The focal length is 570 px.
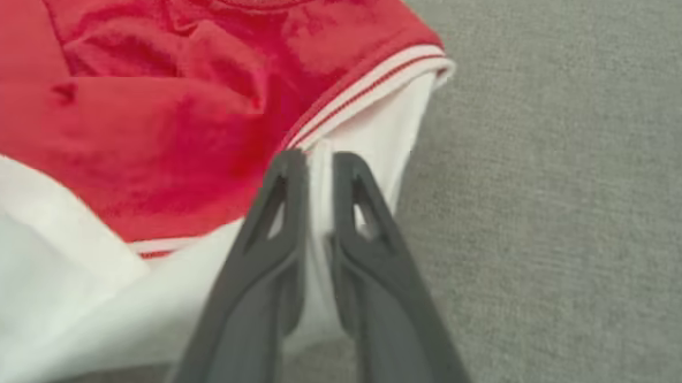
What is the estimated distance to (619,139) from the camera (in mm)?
201

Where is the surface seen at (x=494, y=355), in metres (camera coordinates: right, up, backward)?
(0.039, -0.042, -0.155)

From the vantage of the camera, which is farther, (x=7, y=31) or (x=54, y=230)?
(x=7, y=31)

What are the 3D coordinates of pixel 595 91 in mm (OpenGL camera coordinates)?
(96, 38, -219)

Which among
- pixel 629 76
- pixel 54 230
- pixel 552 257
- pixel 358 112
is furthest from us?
pixel 629 76

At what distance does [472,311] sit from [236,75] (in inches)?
4.23

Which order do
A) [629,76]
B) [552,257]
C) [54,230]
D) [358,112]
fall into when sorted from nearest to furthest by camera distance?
1. [54,230]
2. [358,112]
3. [552,257]
4. [629,76]

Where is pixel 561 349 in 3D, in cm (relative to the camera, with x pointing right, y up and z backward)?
(5.6, -4.0, -15.5)

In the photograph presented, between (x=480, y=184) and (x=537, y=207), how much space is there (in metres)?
0.018

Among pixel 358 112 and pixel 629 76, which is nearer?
pixel 358 112

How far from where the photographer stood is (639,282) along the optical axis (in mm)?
166

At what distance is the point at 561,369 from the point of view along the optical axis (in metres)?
0.152

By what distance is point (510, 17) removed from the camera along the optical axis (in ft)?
0.863

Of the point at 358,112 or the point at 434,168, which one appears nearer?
the point at 358,112

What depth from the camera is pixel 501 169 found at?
19.5 centimetres

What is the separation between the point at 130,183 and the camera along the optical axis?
176 mm

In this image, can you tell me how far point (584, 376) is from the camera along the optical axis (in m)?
0.151

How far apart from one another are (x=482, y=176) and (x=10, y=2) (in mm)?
237

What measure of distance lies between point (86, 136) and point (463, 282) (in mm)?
123

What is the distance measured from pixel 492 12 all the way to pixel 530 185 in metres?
0.114

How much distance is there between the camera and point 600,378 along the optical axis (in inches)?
5.92

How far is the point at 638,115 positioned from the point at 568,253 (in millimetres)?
71

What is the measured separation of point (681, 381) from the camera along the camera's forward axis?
14.9cm
